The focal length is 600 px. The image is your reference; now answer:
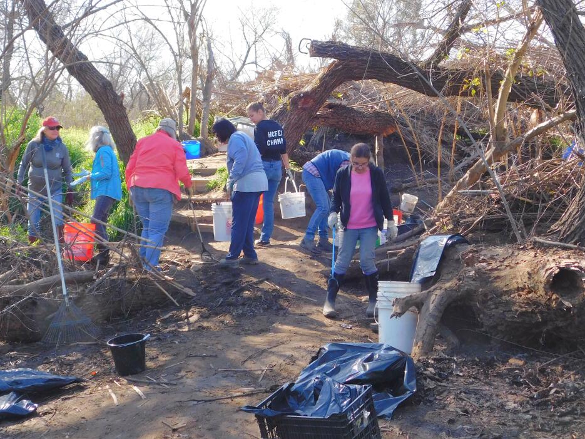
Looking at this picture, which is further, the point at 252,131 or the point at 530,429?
the point at 252,131

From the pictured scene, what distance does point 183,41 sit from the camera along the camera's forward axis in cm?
1164

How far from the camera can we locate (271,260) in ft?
24.4

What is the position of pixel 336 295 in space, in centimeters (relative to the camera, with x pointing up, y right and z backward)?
(-76, 44, -606)

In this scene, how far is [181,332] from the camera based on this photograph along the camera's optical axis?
560cm

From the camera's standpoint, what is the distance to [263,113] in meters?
7.53

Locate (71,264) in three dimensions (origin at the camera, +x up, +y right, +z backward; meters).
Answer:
(-0.47, -2.33, -6.24)

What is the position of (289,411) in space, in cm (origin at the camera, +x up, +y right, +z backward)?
(-102, -2, -320)

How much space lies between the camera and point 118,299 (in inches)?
239

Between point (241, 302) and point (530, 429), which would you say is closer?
point (530, 429)

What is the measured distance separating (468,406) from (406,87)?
5.73 meters

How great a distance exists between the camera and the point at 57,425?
365 centimetres

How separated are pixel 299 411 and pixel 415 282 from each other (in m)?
2.52

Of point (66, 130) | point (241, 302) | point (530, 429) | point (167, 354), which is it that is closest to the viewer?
point (530, 429)

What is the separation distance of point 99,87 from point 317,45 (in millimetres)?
3177

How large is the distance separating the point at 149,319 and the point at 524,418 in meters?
3.78

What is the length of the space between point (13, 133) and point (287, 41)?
842cm

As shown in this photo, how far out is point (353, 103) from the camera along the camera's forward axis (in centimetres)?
1087

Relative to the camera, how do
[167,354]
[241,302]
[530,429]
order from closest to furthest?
[530,429] → [167,354] → [241,302]

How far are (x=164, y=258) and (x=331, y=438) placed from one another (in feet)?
17.1

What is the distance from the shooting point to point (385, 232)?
25.2 ft

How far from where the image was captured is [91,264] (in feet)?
22.5

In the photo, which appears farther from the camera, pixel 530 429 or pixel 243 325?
pixel 243 325
